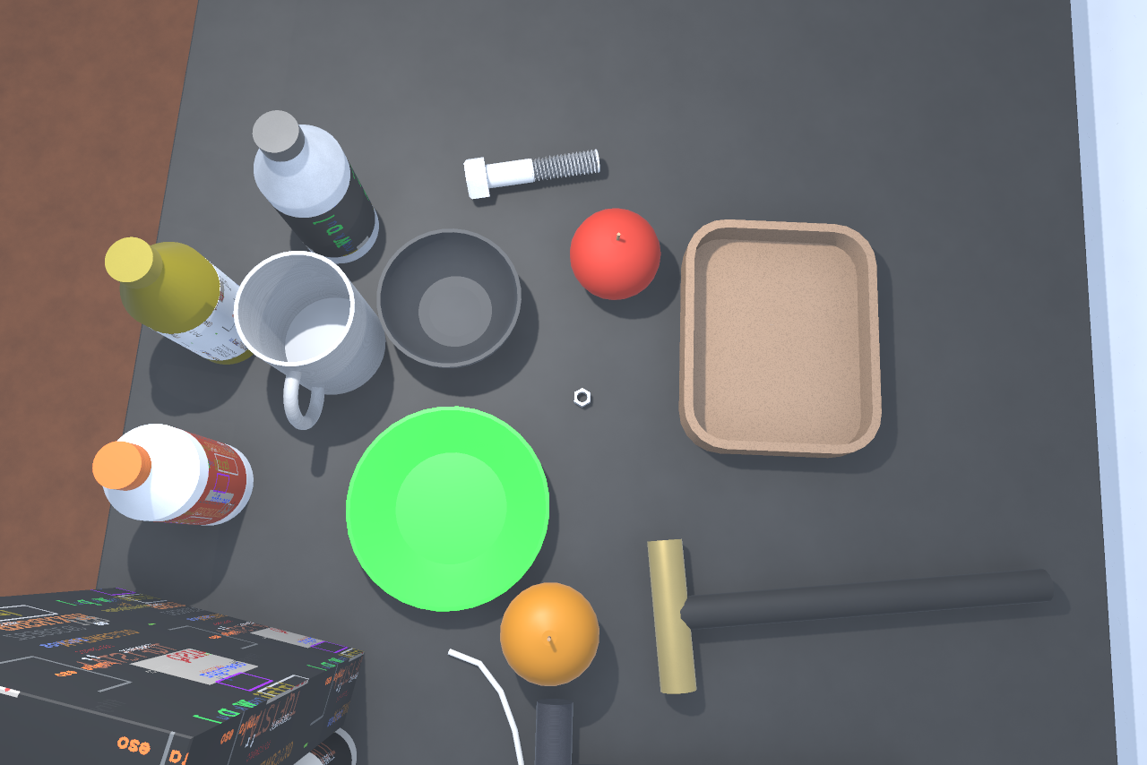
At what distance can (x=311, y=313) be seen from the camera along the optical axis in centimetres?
68.3

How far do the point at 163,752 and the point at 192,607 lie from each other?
0.324 metres

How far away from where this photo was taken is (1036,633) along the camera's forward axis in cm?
64.5

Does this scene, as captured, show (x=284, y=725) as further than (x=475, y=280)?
No

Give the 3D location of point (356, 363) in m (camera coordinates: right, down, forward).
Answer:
(-0.163, -0.014, 0.627)

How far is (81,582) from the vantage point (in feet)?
4.395

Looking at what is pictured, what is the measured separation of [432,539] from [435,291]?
201mm

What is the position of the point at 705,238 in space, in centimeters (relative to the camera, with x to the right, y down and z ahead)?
(10.9, -11.9, 68.9)

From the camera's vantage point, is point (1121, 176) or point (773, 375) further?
point (1121, 176)

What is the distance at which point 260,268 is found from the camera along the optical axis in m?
0.586

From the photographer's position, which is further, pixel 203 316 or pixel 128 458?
pixel 203 316

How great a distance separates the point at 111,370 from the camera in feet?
4.624

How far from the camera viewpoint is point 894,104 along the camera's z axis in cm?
73.3

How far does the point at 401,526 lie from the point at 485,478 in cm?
7.5

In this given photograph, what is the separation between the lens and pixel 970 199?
716 mm

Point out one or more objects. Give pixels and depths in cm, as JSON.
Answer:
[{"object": "tray", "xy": [779, 339], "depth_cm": 68.6}, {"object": "bottle", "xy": [314, 187], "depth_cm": 57.7}]

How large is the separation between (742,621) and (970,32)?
557 millimetres

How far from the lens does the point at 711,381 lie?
0.678 meters
